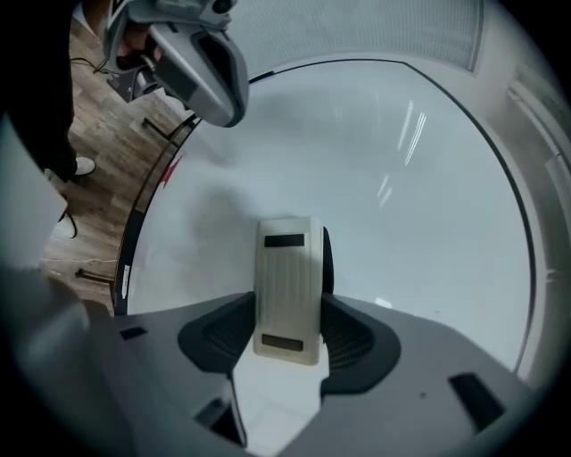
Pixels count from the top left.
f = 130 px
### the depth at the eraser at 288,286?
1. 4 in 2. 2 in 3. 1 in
1. 4 in

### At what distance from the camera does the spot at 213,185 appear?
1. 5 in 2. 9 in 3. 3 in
2. 9 in

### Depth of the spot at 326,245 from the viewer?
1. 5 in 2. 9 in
1. 5 in

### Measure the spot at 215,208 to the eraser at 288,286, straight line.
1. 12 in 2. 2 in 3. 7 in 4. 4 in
3. 7 in

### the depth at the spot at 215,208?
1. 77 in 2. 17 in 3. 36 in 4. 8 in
4. 8 in

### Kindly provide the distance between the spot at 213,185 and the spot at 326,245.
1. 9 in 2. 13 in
1. 9 in

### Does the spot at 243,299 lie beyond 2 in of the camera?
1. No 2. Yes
2. Yes

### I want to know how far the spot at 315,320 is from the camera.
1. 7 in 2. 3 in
2. 3 in

